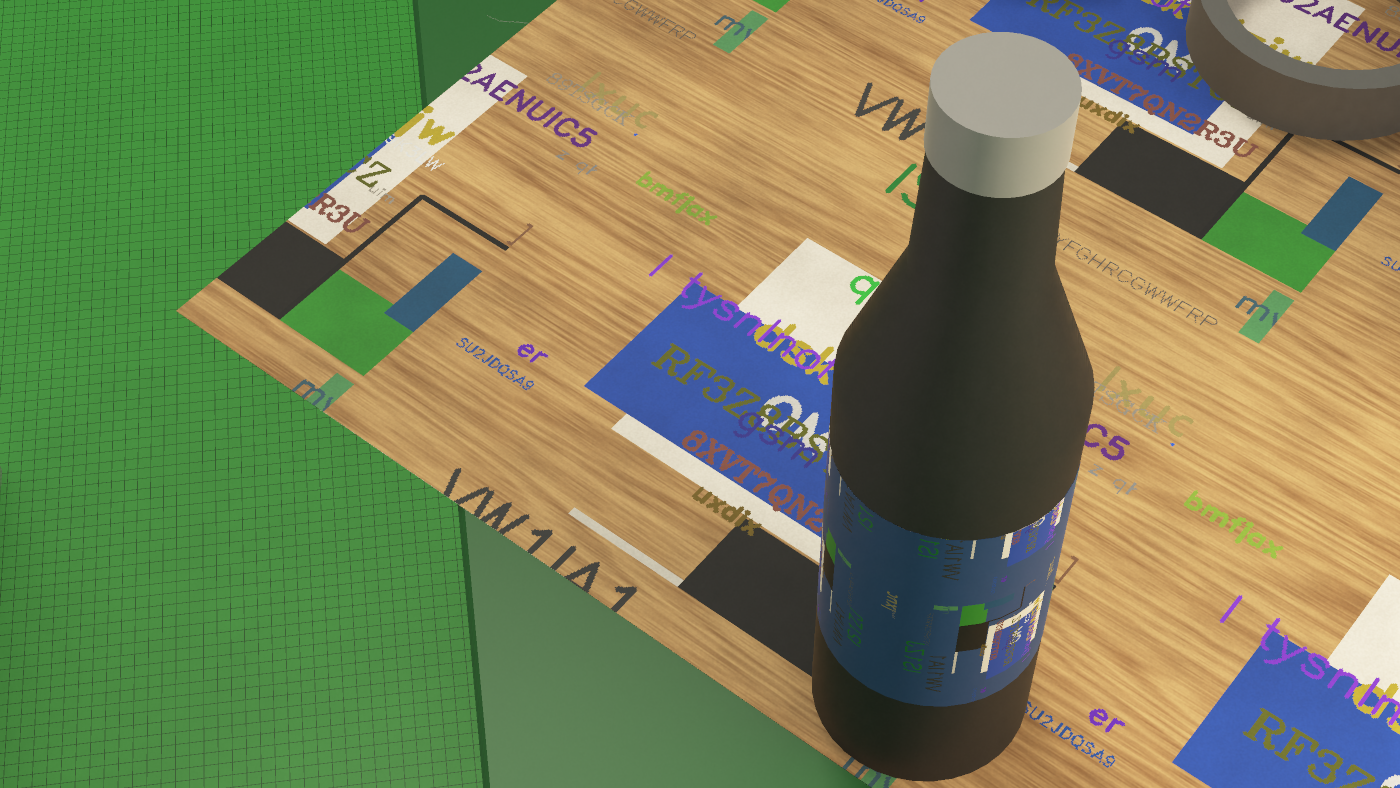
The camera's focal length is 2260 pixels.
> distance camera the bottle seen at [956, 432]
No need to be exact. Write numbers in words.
Fifty centimetres
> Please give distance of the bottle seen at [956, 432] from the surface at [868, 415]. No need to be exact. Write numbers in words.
Two centimetres
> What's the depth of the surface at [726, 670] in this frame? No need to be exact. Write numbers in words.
Sixty-three centimetres
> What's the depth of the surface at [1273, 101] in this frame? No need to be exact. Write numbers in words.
Seventy-six centimetres
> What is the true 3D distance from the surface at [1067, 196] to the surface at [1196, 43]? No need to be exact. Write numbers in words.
Eight centimetres
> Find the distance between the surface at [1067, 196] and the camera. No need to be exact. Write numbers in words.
Seventy-four centimetres
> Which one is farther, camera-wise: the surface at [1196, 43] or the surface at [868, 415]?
The surface at [1196, 43]
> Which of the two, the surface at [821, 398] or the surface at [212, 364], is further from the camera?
The surface at [212, 364]
